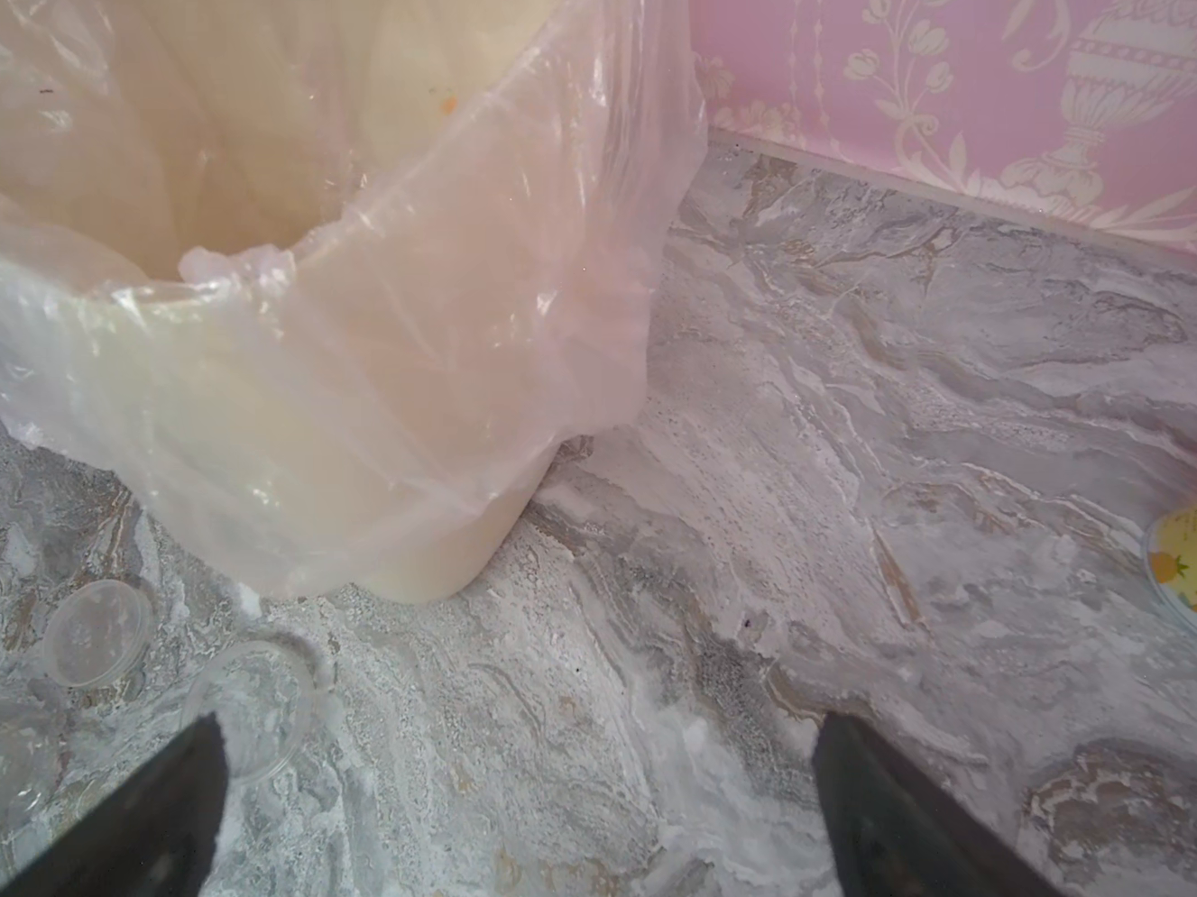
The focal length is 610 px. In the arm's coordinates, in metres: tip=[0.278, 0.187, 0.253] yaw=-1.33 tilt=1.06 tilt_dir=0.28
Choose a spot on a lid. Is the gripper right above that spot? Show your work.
Lid: pixel (98, 630)
Spot straight below the gripper: (549, 820)
Gap right in the picture ≈ -0.259 m
Gap up in the picture ≈ 0.084 m
Picture right, in the arm's axes = (cos(yaw), sin(yaw)) = (cos(-1.33), sin(-1.33)) = (0.238, -0.971)
Picture up, in the arm's axes = (-sin(yaw), cos(yaw)) = (0.971, 0.238)
Move = gap right × picture right + gap up × picture up = -0.259 × (0.238, -0.971) + 0.084 × (0.971, 0.238) = (0.020, 0.271) m
Target = tip + move = (0.278, 0.187) + (0.020, 0.271) = (0.298, 0.458) m
Length of the move = √(0.020² + 0.271²) = 0.272 m
Lined up (within 0.02 m)? 0.272 ≥ 0.02, so no
